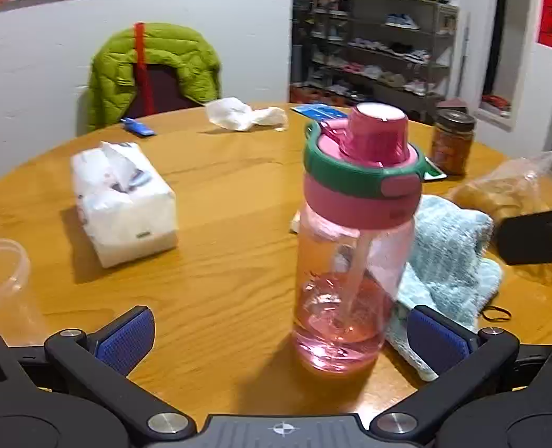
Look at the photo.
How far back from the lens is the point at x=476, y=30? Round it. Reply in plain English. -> In camera coordinates, the point at x=476, y=30 has a depth of 119 inches.
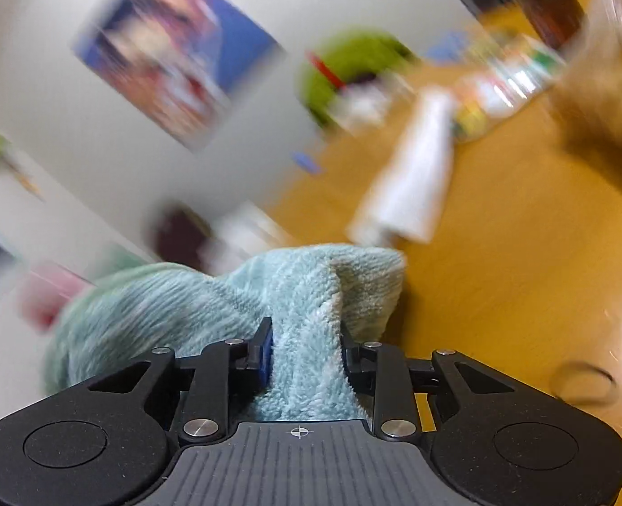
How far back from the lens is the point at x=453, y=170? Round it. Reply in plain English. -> In camera coordinates, the point at x=453, y=170 has a depth of 11 inches.
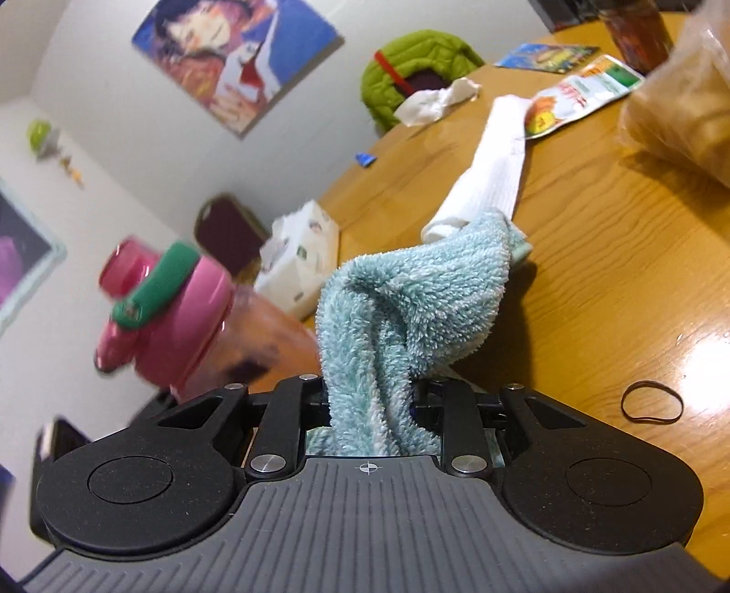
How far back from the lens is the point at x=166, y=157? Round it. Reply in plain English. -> In camera coordinates, the point at x=166, y=157 has a depth of 70 inches.
